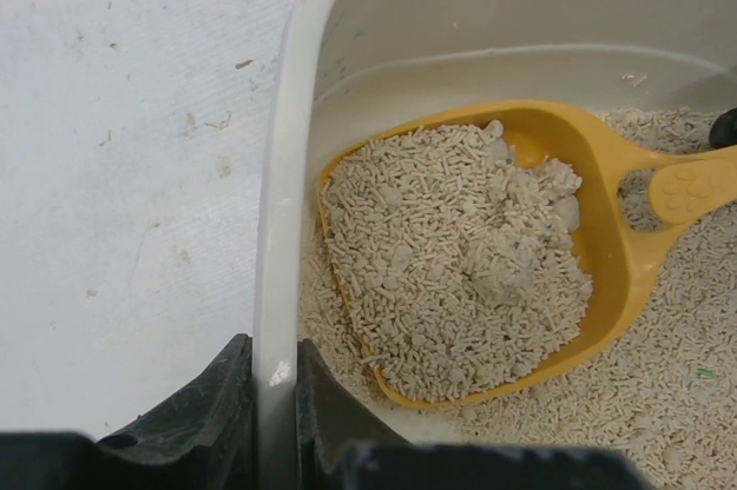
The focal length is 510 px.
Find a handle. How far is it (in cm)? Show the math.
Position in the image: (696, 185)
Endpoints: (713, 151), (733, 199)
Span in pixels = √((733 − 713)² + (199 − 151)²) = 52 px
True span ≈ 1.9 cm
Depth = focal length × true span / span in pixels = 510 × 1.9 / 52 = 18.6 cm
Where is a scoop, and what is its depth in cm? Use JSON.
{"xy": [550, 130], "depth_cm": 19.7}
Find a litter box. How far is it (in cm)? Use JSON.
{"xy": [390, 61], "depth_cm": 19.2}
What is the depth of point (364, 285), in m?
0.203
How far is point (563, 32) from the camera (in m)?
0.195
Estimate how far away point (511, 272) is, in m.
0.204
